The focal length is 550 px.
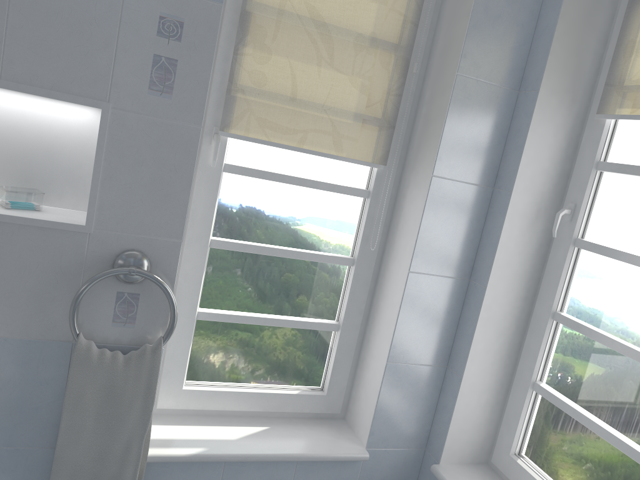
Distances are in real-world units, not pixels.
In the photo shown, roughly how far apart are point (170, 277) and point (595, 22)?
1.57 meters

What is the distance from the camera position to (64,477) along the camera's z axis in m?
1.59

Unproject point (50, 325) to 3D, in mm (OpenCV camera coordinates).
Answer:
(-752, 238, 1545)

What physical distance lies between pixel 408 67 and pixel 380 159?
12.8 inches

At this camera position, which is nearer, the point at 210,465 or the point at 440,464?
the point at 210,465

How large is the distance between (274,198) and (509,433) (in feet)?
3.84

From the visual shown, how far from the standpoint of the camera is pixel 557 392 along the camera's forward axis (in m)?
1.81

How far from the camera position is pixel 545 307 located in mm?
1886

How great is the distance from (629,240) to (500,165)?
471mm

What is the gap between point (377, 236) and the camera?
196 centimetres

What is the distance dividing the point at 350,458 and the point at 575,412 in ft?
2.47

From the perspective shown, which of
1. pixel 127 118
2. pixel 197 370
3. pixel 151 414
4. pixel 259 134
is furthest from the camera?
pixel 197 370

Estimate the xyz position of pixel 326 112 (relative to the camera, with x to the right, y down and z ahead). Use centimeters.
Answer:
(2, -43, 185)

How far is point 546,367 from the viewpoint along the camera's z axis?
6.12 ft

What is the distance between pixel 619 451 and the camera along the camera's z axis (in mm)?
1575

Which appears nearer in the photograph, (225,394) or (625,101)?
(625,101)

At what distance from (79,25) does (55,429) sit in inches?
44.3

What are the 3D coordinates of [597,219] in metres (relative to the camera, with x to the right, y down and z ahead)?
(0.88, -0.06, 1.75)

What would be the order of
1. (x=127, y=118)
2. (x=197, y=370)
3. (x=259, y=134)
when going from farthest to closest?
(x=197, y=370), (x=259, y=134), (x=127, y=118)

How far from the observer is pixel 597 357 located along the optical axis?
1.68m

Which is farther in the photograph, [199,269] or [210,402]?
[210,402]

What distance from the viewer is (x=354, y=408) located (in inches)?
83.2

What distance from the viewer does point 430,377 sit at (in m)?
2.02
